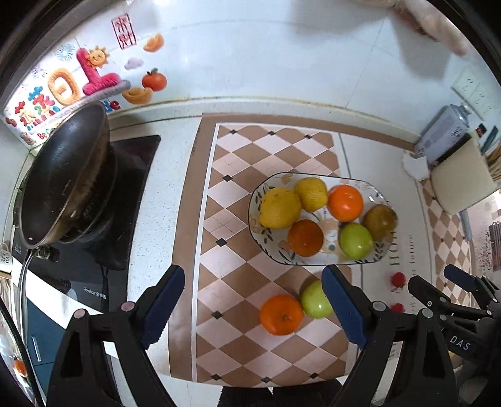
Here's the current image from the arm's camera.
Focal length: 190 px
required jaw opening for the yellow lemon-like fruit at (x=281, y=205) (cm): 6
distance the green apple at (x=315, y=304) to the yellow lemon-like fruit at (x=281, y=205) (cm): 15
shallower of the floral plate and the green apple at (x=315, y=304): green apple
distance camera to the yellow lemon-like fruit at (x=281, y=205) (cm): 27
